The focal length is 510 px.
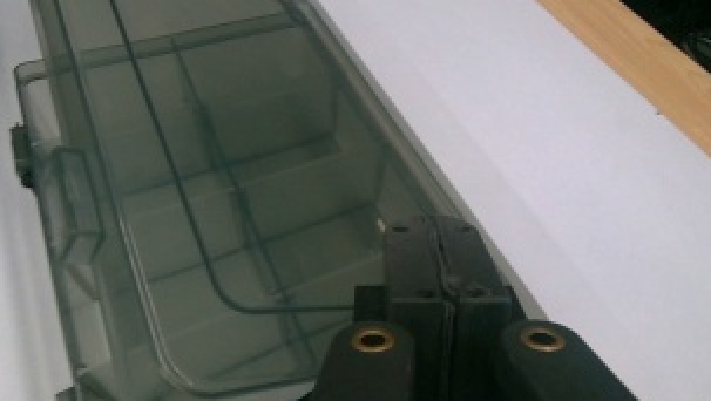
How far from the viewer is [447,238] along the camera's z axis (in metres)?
0.097

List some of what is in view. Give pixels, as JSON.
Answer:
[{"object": "lid", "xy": [240, 120]}]

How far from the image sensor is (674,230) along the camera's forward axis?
24.9 centimetres

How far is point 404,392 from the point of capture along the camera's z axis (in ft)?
0.196

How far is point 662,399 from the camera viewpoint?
0.642 feet

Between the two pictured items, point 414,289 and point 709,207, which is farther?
point 709,207

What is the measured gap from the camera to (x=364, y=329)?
0.073 m

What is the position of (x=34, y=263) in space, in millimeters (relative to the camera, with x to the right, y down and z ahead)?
(-132, 26, 215)

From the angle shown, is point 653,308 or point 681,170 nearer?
point 653,308

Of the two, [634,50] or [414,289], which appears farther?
[634,50]

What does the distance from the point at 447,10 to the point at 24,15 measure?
26.0 cm

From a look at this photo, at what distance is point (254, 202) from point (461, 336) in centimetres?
16.4

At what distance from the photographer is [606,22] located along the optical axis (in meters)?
0.397

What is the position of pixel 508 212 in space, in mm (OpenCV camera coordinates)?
(76, 6, 249)

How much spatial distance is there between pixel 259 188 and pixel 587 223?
0.527 feet

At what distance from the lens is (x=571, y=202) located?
255mm

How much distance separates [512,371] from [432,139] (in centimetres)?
22.0

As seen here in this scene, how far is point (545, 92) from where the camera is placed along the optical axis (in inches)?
12.09
